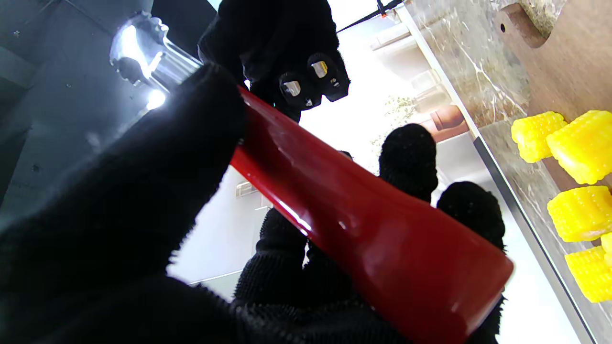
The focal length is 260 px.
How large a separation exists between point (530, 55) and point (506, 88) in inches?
4.98

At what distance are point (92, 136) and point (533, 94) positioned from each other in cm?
258.7

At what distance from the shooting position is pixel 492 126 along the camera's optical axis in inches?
18.33

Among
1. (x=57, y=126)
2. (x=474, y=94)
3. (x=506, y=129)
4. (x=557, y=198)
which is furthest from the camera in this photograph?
(x=57, y=126)

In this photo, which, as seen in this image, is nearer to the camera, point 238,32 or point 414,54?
point 238,32

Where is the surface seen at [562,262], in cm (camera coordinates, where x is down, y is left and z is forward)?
(12.8, -37.6, 38.1)

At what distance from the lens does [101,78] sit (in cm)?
202.0

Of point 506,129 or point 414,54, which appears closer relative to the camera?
point 506,129

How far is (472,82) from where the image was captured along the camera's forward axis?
1.620ft

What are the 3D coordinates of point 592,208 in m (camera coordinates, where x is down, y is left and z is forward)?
(0.025, -0.219, 0.198)

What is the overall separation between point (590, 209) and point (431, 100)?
0.611m

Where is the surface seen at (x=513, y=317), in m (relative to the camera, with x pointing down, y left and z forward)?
(0.262, -0.376, 0.477)

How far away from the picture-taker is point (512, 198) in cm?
50.8

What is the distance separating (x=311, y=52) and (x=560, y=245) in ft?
1.461

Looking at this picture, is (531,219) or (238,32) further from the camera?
(531,219)

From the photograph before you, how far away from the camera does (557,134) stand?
0.621 ft

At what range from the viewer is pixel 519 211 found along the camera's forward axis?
492 mm

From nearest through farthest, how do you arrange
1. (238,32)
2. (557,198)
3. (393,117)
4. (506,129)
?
(238,32), (557,198), (506,129), (393,117)

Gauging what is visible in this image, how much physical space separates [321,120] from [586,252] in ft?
2.489

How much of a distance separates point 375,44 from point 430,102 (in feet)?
1.267

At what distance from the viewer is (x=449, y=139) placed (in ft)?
2.235

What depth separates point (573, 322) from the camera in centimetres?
43.7

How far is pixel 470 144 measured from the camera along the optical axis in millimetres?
641
